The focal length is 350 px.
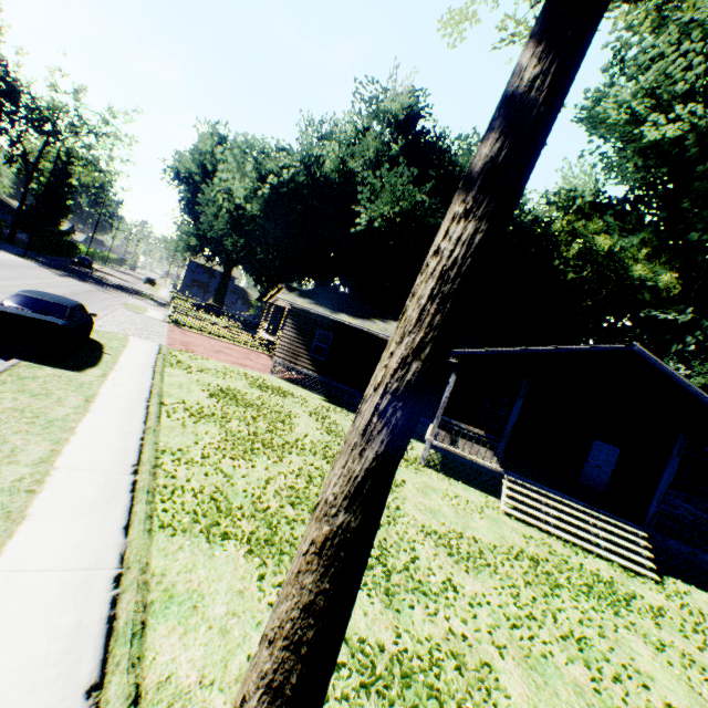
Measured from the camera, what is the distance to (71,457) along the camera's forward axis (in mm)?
5996

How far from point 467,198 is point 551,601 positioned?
8.40m

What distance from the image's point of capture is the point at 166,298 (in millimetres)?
52719

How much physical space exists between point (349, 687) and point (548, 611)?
16.3 ft

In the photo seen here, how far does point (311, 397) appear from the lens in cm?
1895

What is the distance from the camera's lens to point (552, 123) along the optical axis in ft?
8.39

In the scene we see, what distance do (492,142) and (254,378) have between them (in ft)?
55.4

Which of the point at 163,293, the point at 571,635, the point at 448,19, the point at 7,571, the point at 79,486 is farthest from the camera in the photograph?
the point at 163,293

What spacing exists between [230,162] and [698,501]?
155ft

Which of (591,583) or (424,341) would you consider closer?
(424,341)

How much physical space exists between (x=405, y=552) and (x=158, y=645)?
4686mm

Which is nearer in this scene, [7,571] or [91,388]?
[7,571]

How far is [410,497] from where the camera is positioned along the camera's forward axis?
396 inches

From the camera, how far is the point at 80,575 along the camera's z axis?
394cm

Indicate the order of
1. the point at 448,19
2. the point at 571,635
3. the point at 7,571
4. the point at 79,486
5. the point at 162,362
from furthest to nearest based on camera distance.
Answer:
the point at 162,362, the point at 448,19, the point at 571,635, the point at 79,486, the point at 7,571

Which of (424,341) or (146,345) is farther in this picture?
(146,345)

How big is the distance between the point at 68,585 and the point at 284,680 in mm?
2787

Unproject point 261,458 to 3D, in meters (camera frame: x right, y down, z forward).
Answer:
(-2.34, 2.65, 8.98)

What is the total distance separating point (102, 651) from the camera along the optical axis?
3279mm

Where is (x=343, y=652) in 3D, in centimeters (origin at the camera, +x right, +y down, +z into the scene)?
(-13, 363, 431)

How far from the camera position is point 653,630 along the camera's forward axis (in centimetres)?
752

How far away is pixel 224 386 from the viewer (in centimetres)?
1460

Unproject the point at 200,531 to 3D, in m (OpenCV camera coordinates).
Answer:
(-2.37, 2.74, 5.47)
